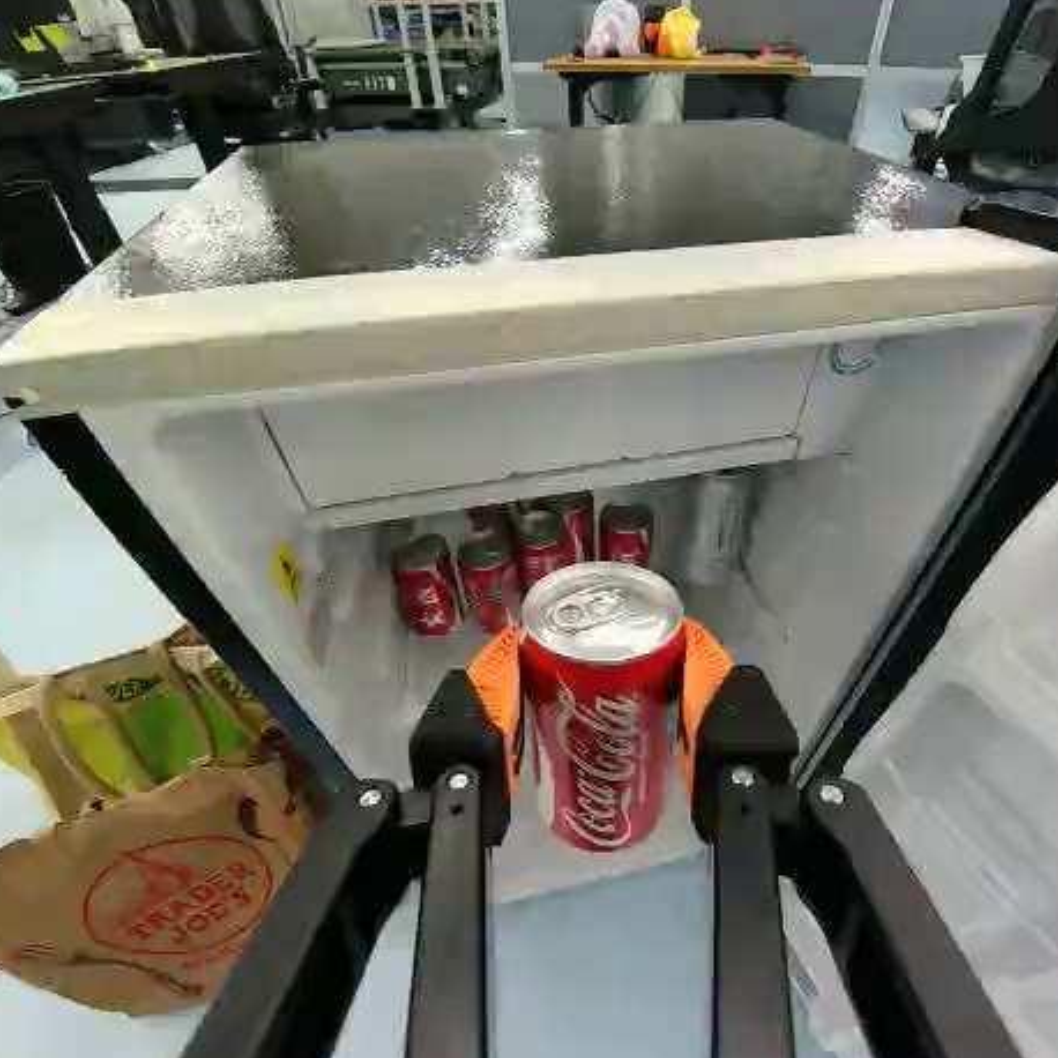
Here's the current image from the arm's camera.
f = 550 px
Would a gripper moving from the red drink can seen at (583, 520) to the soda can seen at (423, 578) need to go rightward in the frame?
no
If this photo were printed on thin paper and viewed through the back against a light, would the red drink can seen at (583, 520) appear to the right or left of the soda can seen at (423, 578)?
left
